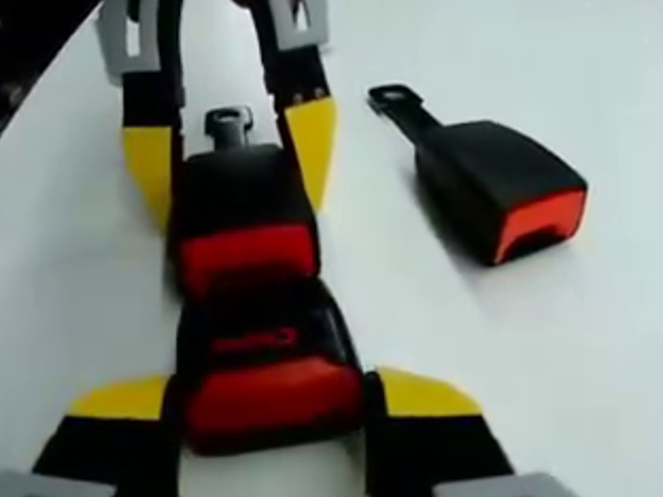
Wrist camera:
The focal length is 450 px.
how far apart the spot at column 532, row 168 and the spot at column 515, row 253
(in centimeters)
Best guess: 3.3 cm.

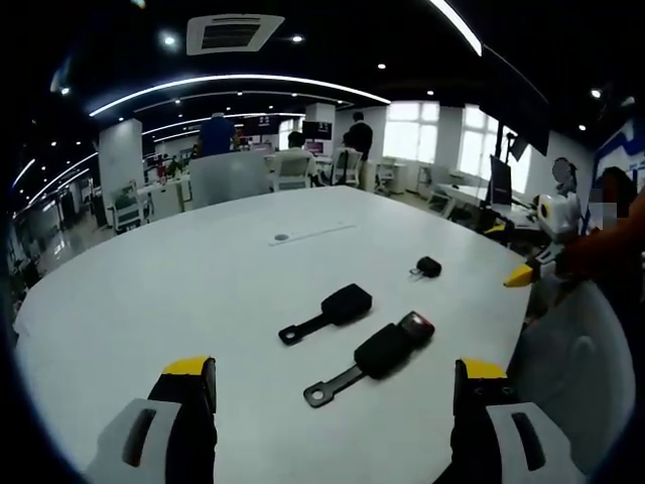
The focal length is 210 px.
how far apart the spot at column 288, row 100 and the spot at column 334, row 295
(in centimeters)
Best guess: 675.8 cm.

